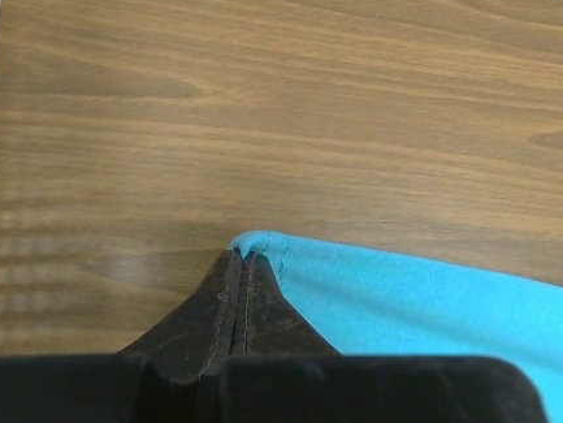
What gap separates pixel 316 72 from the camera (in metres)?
0.214

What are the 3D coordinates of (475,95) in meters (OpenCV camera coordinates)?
(0.086, -0.051, 0.227)

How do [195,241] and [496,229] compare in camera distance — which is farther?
[496,229]

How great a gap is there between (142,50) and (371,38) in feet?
0.317

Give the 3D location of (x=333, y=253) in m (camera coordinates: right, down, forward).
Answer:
(0.020, 0.016, 0.200)

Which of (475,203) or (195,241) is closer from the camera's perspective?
(195,241)

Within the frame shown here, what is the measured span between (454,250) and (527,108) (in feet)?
0.243

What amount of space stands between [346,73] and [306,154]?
0.039 m

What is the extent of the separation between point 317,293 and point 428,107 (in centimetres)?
9.5

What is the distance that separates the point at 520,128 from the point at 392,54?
68 millimetres

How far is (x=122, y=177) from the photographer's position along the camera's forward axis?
19.5 centimetres

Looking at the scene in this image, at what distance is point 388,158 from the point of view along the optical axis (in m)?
0.217

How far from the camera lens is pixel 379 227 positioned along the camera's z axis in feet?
0.703

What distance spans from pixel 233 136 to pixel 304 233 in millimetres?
49

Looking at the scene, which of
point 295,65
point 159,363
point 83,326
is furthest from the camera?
point 295,65

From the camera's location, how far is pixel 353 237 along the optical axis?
212mm

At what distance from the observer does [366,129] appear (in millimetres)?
216

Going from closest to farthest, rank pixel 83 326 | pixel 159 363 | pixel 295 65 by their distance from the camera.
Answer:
pixel 159 363 → pixel 83 326 → pixel 295 65

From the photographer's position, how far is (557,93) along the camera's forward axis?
0.235 metres

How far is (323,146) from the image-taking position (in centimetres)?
21.2

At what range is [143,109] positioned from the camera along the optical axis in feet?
0.651

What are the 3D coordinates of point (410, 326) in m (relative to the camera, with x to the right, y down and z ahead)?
(0.050, 0.045, 0.202)

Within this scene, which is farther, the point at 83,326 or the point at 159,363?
the point at 83,326
